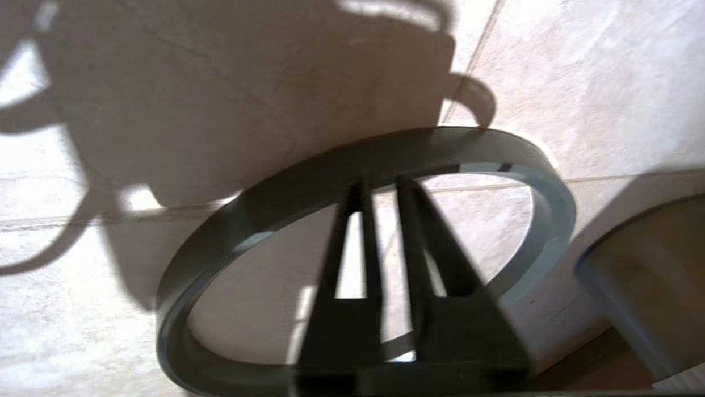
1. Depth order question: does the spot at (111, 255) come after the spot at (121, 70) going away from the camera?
yes
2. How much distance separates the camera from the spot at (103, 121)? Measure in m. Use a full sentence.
The camera depth at the spot at (103, 121) is 0.103m.
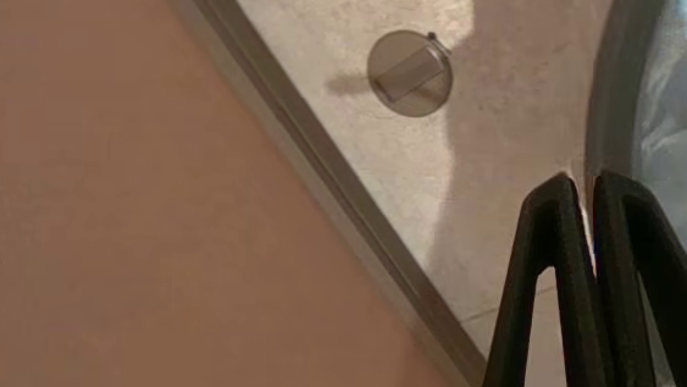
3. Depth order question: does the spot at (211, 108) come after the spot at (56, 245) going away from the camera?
yes
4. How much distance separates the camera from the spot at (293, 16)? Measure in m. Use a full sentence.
The camera depth at the spot at (293, 16) is 0.567m.
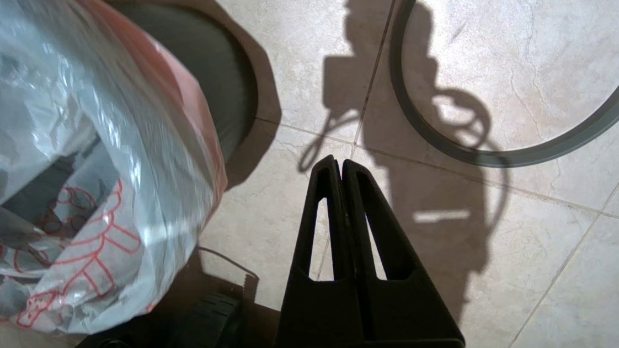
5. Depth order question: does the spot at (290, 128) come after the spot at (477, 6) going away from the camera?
yes
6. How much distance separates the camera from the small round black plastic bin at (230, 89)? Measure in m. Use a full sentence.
The camera depth at the small round black plastic bin at (230, 89) is 0.385m.
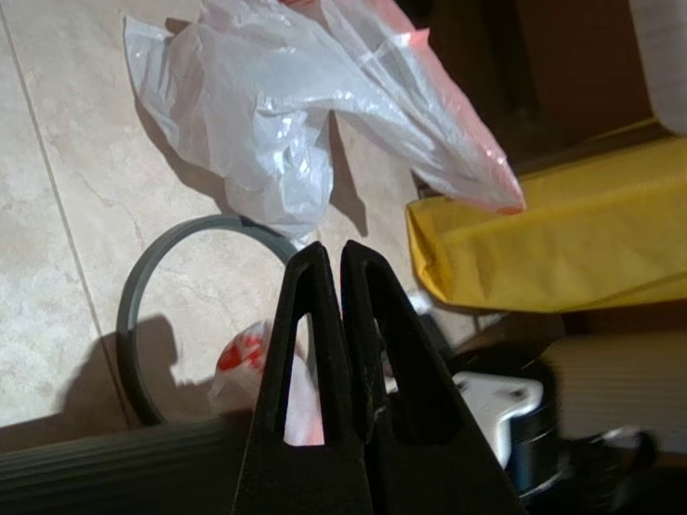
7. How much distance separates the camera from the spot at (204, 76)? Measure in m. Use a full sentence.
The camera depth at the spot at (204, 76) is 0.530m.
